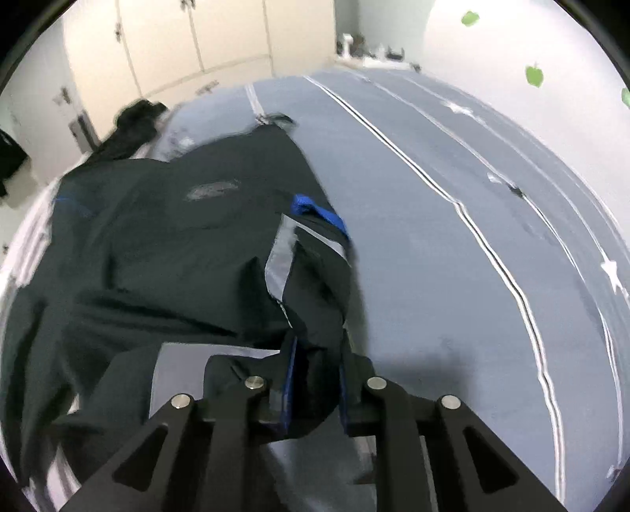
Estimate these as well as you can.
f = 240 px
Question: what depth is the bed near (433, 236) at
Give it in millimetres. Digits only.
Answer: 223

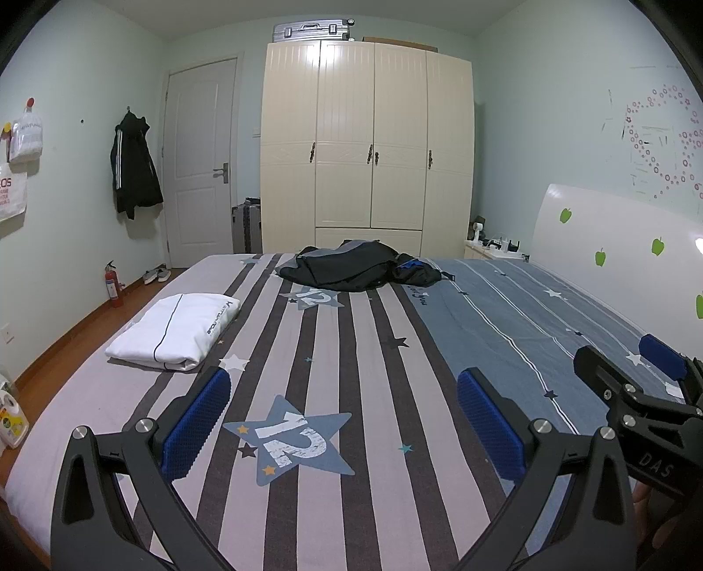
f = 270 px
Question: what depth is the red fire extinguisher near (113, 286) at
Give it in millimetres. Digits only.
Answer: 1544

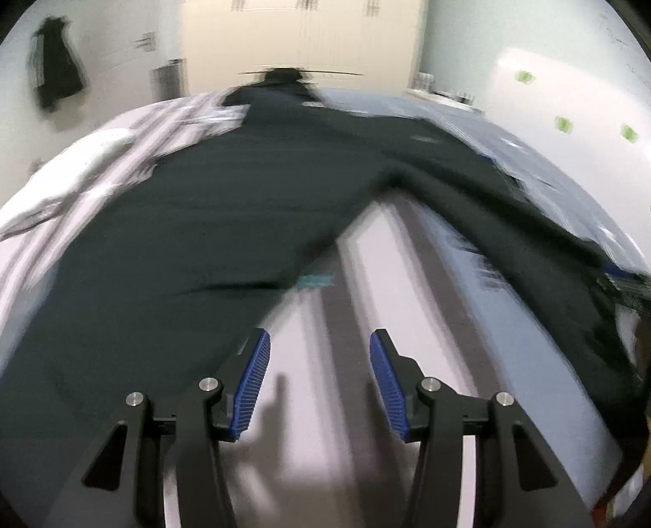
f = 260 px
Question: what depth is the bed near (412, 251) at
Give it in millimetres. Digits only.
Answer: 242

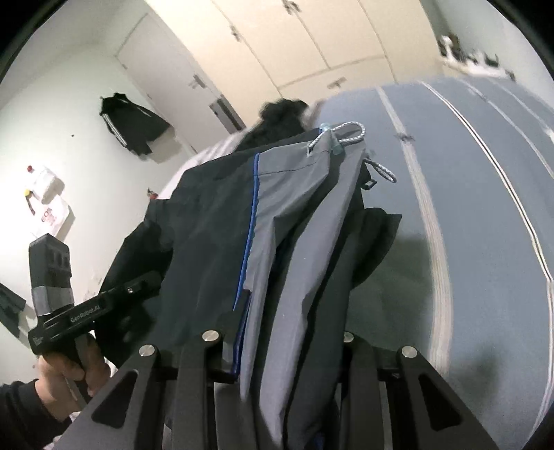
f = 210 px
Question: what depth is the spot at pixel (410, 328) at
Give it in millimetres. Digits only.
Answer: 186

